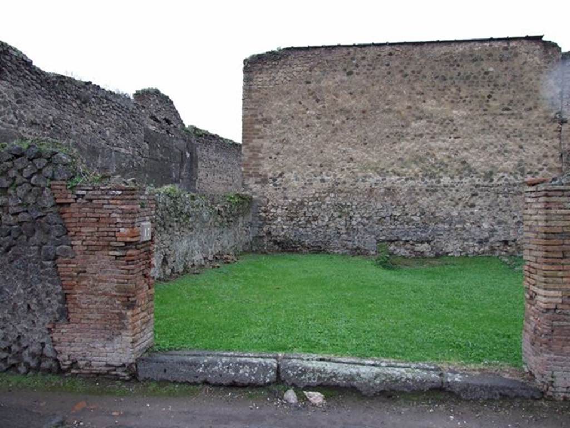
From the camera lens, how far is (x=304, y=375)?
13.6 feet

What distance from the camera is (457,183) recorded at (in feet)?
40.2

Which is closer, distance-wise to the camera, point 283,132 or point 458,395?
point 458,395

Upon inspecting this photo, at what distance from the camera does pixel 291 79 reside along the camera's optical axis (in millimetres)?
13070

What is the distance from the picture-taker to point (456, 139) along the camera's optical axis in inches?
484

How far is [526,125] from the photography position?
12078 millimetres

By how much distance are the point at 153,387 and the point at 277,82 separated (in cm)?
1027

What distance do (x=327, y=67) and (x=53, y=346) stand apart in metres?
10.4

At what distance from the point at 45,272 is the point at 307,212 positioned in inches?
348

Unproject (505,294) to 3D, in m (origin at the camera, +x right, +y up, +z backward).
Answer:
(3.50, -1.28, -7.68)

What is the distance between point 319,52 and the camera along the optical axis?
1295cm

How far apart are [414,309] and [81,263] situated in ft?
13.9

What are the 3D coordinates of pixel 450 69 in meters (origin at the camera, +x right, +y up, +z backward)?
(4.22, 3.68, -12.33)

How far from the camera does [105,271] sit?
14.4 ft

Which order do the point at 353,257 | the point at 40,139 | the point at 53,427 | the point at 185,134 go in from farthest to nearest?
the point at 185,134
the point at 353,257
the point at 40,139
the point at 53,427

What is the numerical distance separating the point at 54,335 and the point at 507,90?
460 inches

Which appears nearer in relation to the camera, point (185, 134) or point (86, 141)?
point (86, 141)

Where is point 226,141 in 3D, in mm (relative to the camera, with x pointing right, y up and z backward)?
(-2298, 2843, -18938)

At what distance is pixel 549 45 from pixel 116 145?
35.5 ft

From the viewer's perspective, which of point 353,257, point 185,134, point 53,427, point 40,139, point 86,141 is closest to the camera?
point 53,427

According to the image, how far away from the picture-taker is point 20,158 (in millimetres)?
4527

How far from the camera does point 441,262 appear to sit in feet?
38.3

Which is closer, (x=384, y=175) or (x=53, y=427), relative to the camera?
(x=53, y=427)
